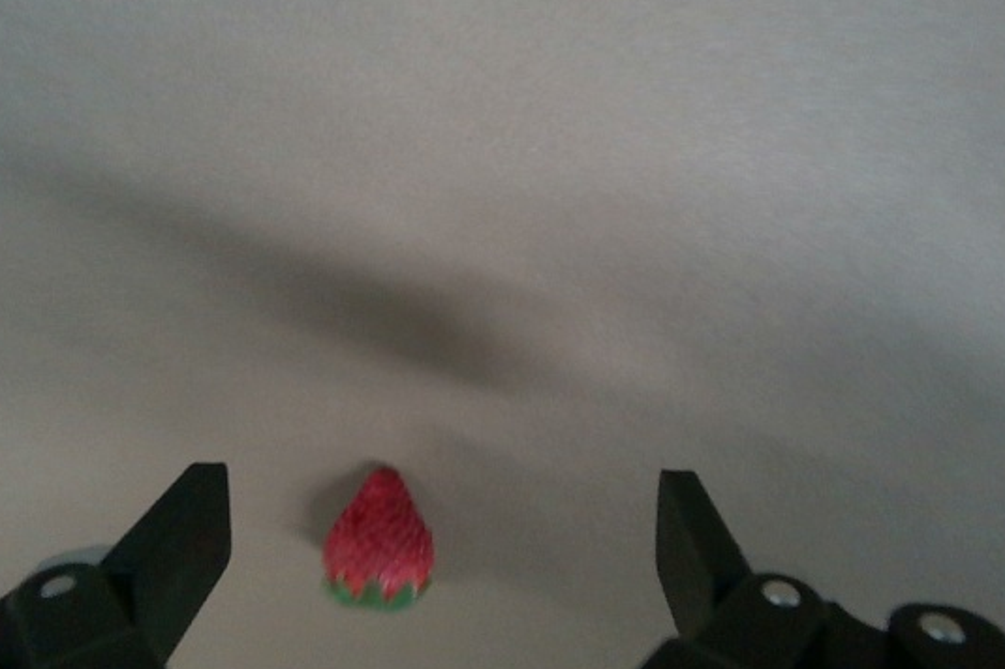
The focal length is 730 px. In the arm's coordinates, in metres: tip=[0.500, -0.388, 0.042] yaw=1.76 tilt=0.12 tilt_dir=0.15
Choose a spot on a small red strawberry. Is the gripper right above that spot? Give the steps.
Small red strawberry: pixel (380, 540)
Where the gripper would land: (455, 414)
Error right in the image ≈ -0.023 m
Error up in the image ≈ -0.033 m
Image right, in the arm's axes = (cos(yaw), sin(yaw)) = (cos(1.76), sin(1.76)) = (-0.188, 0.982)
Image up, in the arm's axes = (-sin(yaw), cos(yaw)) = (-0.982, -0.188)
Move = error right × image right + error up × image up = -0.023 × (-0.188, 0.982) + (-0.033) × (-0.982, -0.188) = (0.037, -0.016) m
Goal = tip + move = (0.500, -0.388) + (0.037, -0.016) = (0.537, -0.404) m
Distance to move = √(0.037² + (-0.016)²) = 0.040 m
Lined up (within 0.02 m)? 0.040 ≥ 0.02, so no
